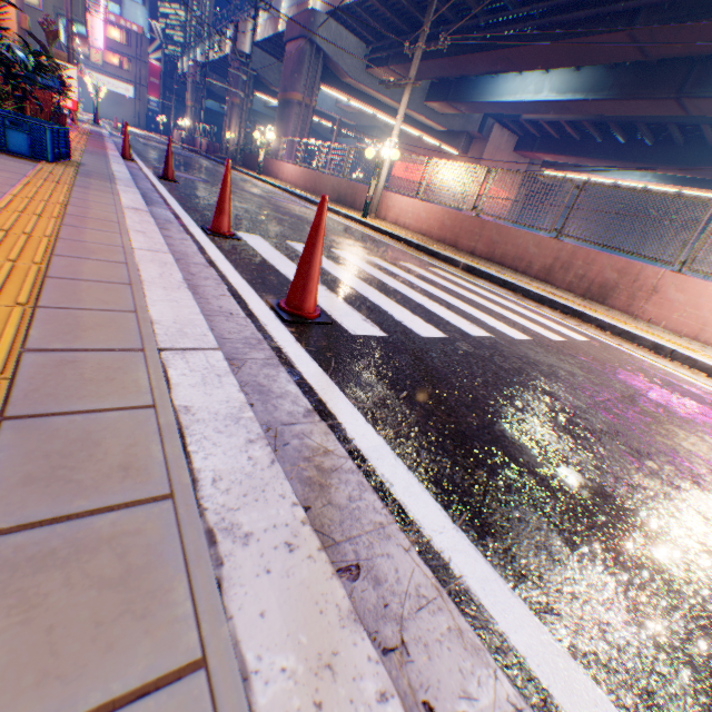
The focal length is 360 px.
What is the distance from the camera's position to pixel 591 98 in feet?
57.6

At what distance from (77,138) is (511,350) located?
10.8m

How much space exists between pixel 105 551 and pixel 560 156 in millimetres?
37519

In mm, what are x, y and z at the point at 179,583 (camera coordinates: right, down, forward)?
(-323, 417, 652)

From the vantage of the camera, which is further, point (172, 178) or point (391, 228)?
point (391, 228)

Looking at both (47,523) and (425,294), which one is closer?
(47,523)

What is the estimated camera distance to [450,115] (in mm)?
28141

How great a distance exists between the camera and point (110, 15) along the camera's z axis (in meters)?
48.1

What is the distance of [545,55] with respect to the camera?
14.8m

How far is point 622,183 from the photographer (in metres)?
31.3

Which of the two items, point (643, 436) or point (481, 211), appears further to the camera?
point (481, 211)

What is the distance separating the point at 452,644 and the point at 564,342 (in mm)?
4369

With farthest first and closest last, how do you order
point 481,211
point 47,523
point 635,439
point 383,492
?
point 481,211 → point 635,439 → point 383,492 → point 47,523

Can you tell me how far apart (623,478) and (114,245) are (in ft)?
10.6

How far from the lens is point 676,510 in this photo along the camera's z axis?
1.74 meters

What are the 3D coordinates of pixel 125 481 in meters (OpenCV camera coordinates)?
(-0.52, 0.28, 0.81)

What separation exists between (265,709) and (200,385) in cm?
88

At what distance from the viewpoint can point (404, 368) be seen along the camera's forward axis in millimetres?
2334

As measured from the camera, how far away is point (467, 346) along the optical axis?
315 cm

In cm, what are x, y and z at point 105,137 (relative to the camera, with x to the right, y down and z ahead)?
(-842, -734, 1195)

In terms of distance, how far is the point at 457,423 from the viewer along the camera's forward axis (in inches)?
74.5

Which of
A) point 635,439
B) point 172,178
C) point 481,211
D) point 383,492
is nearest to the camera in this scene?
point 383,492

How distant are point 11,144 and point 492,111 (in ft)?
89.4
